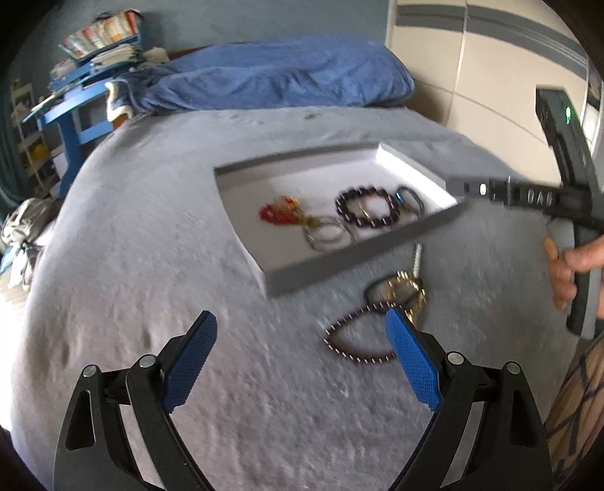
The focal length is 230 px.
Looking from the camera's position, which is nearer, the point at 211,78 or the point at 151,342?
the point at 151,342

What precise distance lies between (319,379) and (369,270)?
0.112 metres

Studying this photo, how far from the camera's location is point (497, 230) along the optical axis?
276 millimetres

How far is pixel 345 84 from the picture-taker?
823mm

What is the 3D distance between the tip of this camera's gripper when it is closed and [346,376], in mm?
63

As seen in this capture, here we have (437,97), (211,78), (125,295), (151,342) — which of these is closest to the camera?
(151,342)

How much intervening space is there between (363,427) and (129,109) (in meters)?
1.088

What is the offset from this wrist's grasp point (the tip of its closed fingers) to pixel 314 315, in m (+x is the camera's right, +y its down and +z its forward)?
(0.010, 0.017, 0.048)

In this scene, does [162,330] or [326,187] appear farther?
[326,187]

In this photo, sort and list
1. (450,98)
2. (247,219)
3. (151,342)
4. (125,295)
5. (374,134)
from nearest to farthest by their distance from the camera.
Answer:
(151,342) → (125,295) → (247,219) → (374,134) → (450,98)

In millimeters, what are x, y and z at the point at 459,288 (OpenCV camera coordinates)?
(162, 40, 198)

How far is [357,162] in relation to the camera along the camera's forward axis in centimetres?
37.2

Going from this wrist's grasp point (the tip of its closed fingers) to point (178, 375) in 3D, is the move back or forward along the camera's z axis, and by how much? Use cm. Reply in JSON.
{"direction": "back", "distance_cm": 6.5}

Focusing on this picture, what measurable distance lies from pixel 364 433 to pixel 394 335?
80 mm

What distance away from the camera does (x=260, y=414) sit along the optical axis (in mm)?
121

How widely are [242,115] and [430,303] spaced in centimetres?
70.7

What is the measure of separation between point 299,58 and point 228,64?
1.110 feet

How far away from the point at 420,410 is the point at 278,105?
100.7cm

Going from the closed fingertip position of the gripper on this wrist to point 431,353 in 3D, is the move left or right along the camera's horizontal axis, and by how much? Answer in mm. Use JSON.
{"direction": "right", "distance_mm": 48}

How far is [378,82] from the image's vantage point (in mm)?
796

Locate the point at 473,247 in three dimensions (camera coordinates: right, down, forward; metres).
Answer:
(0.224, -0.003, 0.244)

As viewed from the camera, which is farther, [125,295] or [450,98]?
[450,98]

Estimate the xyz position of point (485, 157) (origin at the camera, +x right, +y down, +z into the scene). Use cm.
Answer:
(60.1, -30.2, 54.3)

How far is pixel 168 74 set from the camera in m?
0.739

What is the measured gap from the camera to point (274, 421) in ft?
0.388

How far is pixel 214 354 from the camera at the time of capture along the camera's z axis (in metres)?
0.150

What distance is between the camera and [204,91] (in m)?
0.715
